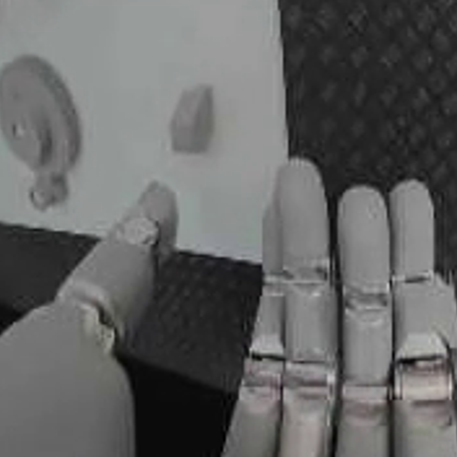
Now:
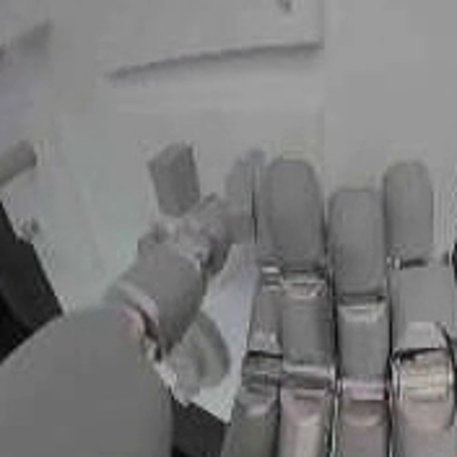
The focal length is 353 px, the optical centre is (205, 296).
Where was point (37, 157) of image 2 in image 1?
out of view
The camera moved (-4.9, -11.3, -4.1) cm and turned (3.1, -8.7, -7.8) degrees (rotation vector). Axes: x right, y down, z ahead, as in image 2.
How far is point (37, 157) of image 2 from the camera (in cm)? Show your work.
Match in image 1: out of view, so can't triangulate
Estimated depth: about 22.8 cm
